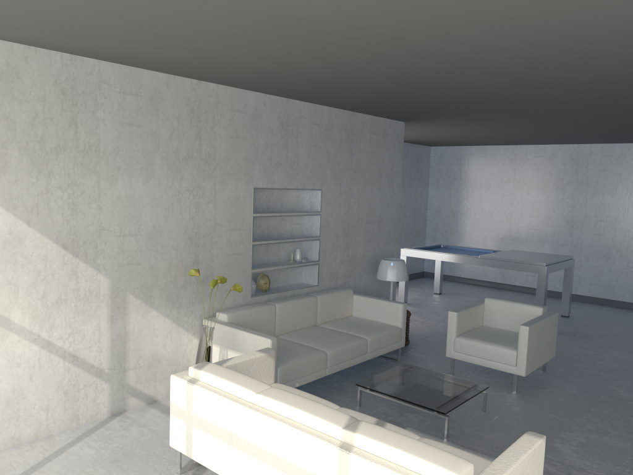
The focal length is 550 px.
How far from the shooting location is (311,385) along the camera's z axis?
15.5 ft

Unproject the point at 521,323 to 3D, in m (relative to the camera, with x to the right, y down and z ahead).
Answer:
(1.96, 0.82, 5.25)

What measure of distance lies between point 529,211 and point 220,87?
6500 mm

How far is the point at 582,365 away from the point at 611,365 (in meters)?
0.32

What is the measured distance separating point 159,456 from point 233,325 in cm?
118

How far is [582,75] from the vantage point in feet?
11.7

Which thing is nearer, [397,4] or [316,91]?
[397,4]

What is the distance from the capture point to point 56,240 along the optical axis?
11.7ft

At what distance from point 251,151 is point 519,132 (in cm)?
416

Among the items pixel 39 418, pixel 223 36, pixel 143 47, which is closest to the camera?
pixel 223 36

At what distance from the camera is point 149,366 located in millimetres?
4193

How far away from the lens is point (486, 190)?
969cm

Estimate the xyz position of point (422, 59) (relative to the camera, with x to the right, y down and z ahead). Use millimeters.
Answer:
(640, -1073, 3311)

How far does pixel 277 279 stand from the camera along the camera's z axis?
18.0 feet

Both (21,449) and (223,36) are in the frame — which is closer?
(223,36)

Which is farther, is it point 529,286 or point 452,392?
point 529,286

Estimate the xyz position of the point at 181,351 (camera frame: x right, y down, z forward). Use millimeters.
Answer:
(-1085, 917, 4406)

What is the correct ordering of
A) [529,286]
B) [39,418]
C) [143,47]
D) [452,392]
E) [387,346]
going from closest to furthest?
1. [143,47]
2. [39,418]
3. [452,392]
4. [387,346]
5. [529,286]

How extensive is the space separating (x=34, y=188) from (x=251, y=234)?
1883mm

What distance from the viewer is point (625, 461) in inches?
141

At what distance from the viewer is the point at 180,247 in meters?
4.31

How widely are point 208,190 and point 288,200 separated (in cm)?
119

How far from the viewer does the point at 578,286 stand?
8.77 metres
